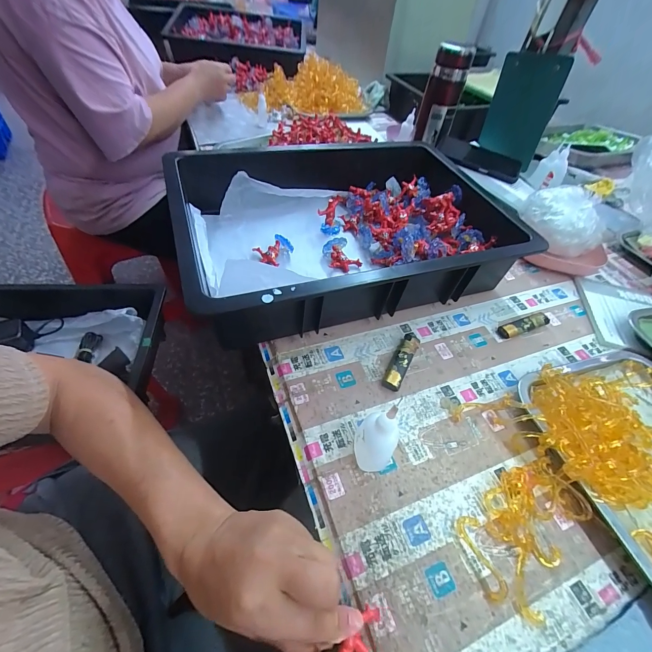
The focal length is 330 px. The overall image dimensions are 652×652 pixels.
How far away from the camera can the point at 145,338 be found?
58.1 cm

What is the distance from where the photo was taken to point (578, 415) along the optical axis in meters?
0.327

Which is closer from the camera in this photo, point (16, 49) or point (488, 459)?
point (488, 459)

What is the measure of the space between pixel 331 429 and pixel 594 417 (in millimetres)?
261

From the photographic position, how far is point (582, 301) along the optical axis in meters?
0.488

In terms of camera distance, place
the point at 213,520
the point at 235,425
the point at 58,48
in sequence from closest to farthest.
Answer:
the point at 213,520
the point at 58,48
the point at 235,425

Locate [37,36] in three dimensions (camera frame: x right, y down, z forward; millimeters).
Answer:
(-501, -503, 566)

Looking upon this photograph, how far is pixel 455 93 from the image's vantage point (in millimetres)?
654

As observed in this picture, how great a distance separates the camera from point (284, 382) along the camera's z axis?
14.12 inches

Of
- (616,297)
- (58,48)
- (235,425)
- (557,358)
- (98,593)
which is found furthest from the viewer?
(235,425)

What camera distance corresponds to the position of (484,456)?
1.073ft

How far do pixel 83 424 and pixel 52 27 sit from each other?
702 millimetres

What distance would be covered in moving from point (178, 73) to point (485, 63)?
102.8 centimetres

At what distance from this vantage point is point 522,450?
33.5 centimetres

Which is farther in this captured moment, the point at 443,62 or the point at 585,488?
the point at 443,62

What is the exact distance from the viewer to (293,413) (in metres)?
0.335

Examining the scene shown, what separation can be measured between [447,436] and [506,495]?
2.72 inches

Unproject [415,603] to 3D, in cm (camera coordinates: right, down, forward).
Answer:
(6.8, 21.2, 25.0)

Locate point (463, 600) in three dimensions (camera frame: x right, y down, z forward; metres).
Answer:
(0.107, 0.214, 0.254)

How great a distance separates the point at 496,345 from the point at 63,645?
490mm

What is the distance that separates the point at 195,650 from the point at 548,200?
724 mm

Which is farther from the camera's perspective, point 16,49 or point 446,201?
point 16,49

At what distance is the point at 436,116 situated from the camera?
2.142ft
